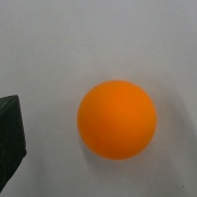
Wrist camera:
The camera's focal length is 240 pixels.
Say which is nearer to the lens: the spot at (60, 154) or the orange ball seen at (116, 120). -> The orange ball seen at (116, 120)
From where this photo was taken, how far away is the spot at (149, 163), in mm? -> About 133 millimeters
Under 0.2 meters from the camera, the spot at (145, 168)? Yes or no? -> Yes
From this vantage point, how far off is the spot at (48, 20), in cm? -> About 15.6 centimeters
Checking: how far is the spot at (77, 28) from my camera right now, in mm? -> About 152 millimeters
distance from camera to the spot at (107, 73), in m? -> About 0.145 meters
